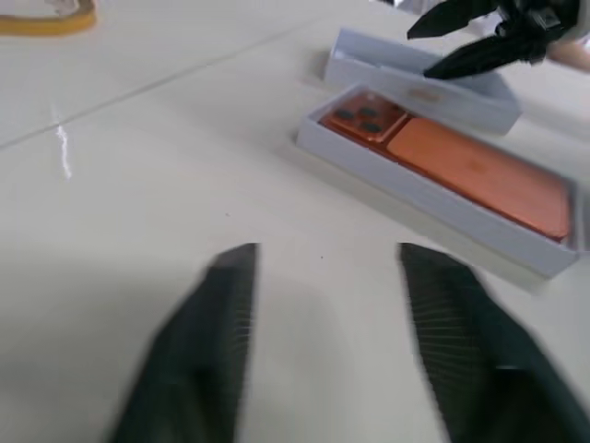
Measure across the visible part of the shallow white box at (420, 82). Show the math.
True span ≈ 17.0 cm
Endpoints: (330, 55), (521, 113)
Apparent span = √((521 − 330)² + (113 − 55)²) = 200 px
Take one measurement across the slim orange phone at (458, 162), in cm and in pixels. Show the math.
True span ≈ 11.2 cm
Endpoints: (398, 133), (568, 215)
Apparent span = √((568 − 398)² + (215 − 133)²) = 189 px
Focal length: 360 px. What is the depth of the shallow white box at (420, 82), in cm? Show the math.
Distance = focal length × true span ÷ apparent span = 360 × 17.0 ÷ 200 = 30.6 cm
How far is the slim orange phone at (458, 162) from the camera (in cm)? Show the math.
Distance = focal length × true span ÷ apparent span = 360 × 11.2 ÷ 189 = 21.3 cm
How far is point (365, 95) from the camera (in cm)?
27.1
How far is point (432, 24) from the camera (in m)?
0.30
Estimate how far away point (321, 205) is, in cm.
20.0
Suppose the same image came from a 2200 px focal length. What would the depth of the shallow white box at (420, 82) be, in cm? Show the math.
Distance = focal length × true span ÷ apparent span = 2200 × 17.0 ÷ 200 = 187.0 cm
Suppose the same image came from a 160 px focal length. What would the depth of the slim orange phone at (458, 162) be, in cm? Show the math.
Distance = focal length × true span ÷ apparent span = 160 × 11.2 ÷ 189 = 9.5 cm
